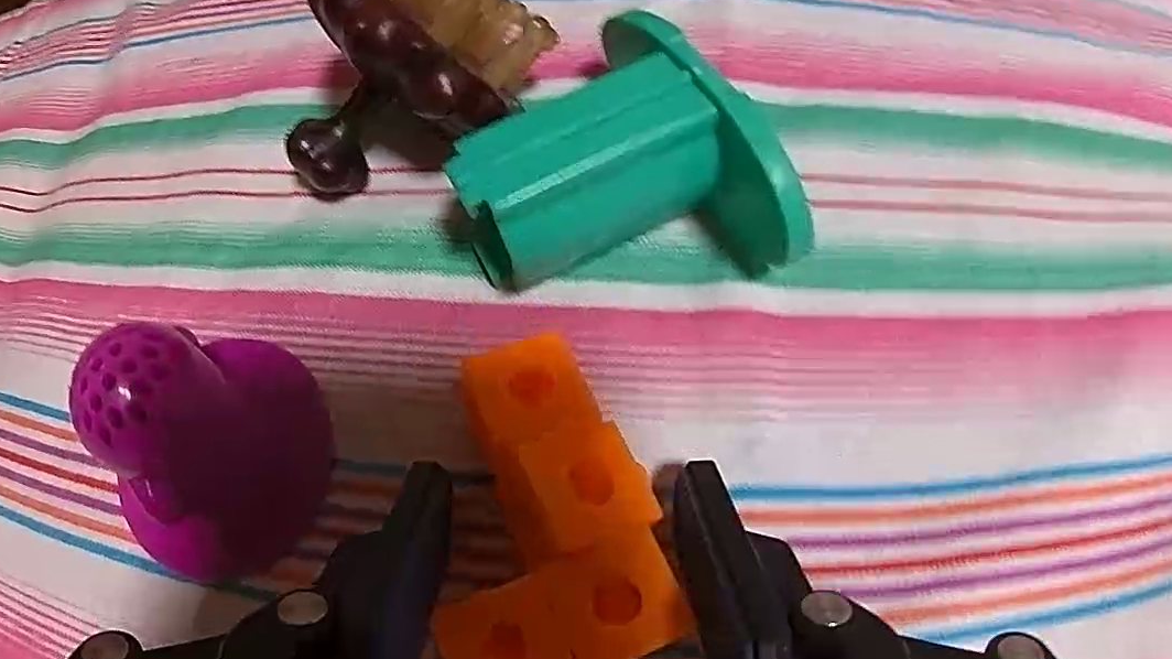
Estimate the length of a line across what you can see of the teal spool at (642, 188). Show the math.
Physical size ≈ 6.3 cm
Opposite edges: (515, 290), (752, 101)
Apparent size = √((752 − 515)² + (290 − 101)²) = 303 px
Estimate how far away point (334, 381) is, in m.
0.142
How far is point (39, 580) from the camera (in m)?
0.121
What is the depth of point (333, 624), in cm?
7.1
